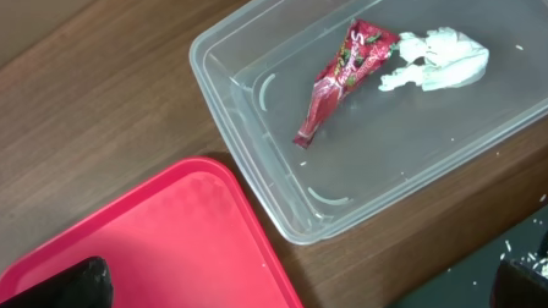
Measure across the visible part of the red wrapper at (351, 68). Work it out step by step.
True span ≈ 13.2 cm
Edge pixels: (302, 145), (378, 27)
Apparent span = √((378 − 302)² + (145 − 27)²) = 140 px
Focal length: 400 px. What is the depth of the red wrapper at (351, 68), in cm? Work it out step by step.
Distance = focal length × true span / apparent span = 400 × 13.2 / 140 = 37.7 cm
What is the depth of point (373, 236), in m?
0.364
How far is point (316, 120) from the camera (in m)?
0.375
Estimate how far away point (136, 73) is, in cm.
44.2
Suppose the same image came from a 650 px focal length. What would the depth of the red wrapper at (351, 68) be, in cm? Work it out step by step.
Distance = focal length × true span / apparent span = 650 × 13.2 / 140 = 61.3 cm
